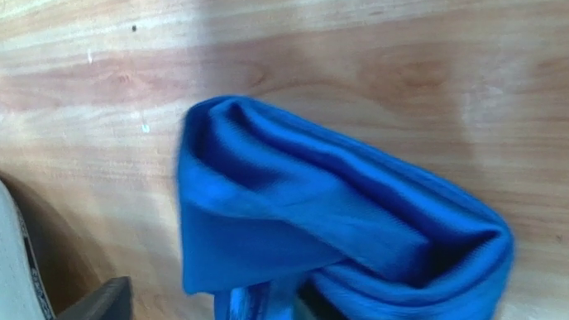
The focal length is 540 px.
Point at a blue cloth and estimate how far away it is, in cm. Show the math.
Position in the image: (309, 211)
Edge pixels: (182, 245), (496, 302)
Size in pixels = sqrt((496 - 182)^2 + (302 - 245)^2) = 319 px
Physical size: about 7.0 cm
Depth = focal length * physical size / size in pixels = 540 * 7.0 / 319 = 11.8 cm
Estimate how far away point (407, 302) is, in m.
0.10
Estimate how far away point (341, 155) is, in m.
0.11
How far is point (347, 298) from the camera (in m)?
0.11
